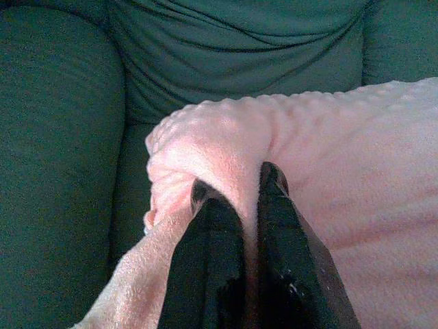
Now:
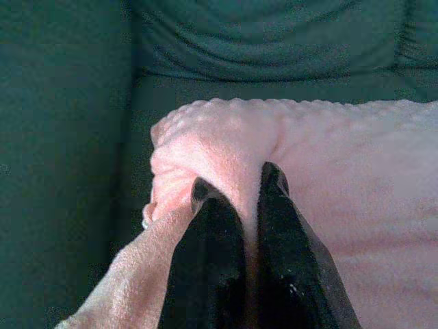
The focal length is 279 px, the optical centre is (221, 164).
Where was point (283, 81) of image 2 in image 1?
hidden
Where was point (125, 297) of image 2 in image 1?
moved
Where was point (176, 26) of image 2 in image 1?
[163, 82]
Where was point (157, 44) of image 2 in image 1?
[147, 97]
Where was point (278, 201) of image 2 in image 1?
on the gripper
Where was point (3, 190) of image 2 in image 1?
out of view
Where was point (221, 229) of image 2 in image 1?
on the gripper
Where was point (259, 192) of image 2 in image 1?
on the gripper
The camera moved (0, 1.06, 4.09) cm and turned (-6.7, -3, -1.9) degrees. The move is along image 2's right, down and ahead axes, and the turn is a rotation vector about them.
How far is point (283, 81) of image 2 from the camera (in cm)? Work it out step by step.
Match in image 1: hidden, so can't triangulate
Estimated depth ≈ 45.8 cm
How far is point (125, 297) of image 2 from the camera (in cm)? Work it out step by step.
Match in image 1: it moved, so can't triangulate
Estimated depth ≈ 7.6 cm
